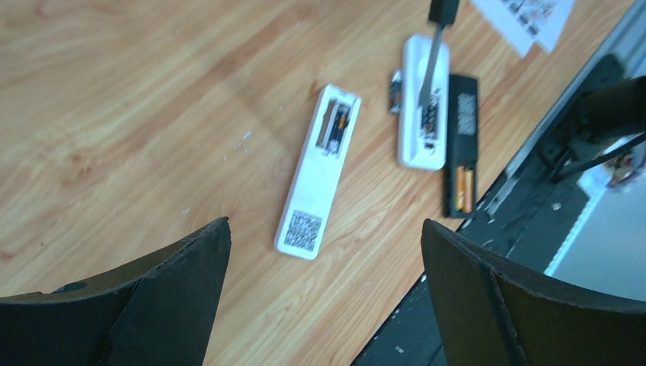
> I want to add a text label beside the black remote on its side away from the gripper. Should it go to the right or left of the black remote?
right
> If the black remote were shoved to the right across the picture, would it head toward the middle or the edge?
the edge
